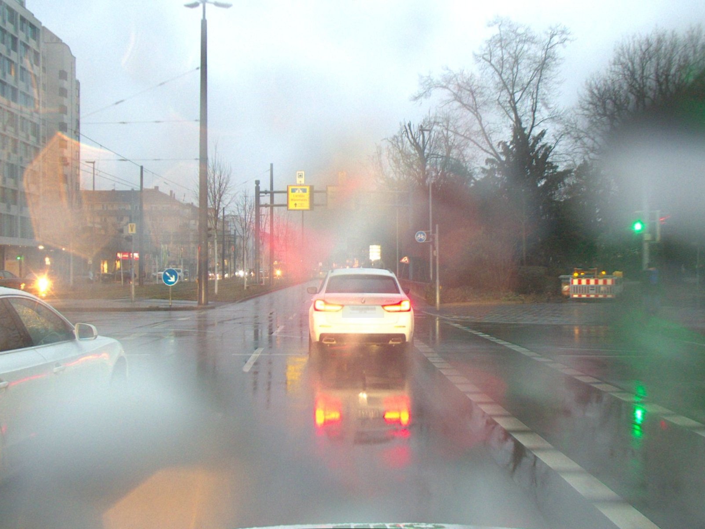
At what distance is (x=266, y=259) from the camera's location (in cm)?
5078

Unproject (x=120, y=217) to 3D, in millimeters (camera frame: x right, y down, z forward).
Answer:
(-9758, -1904, 29924)

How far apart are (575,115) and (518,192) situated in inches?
621

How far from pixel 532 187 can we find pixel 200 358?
2686cm

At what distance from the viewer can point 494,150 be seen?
52875 mm

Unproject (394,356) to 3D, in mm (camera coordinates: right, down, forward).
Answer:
(674, 1404, 11349)

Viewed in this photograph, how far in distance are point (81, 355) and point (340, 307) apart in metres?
6.10

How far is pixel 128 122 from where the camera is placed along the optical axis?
1167 inches

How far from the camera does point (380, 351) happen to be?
11.3 m

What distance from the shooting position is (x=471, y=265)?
115 ft

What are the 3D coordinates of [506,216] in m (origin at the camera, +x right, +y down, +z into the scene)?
(9.71, -2.88, 44.72)

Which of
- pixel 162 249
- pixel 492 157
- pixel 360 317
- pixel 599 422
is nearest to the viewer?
pixel 360 317

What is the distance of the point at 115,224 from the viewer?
29.9m

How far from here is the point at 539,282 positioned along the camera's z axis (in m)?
34.1

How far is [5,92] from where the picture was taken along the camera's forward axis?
261 ft

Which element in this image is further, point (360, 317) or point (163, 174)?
point (163, 174)

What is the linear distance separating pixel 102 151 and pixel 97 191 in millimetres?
1627

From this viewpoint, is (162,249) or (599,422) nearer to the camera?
(162,249)

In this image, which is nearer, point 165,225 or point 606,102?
point 165,225

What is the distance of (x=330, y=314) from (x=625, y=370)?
26.8 metres

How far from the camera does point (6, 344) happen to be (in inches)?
173

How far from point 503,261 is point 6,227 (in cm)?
6182

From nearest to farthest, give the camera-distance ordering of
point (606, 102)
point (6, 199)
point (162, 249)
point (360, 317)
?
1. point (360, 317)
2. point (162, 249)
3. point (606, 102)
4. point (6, 199)
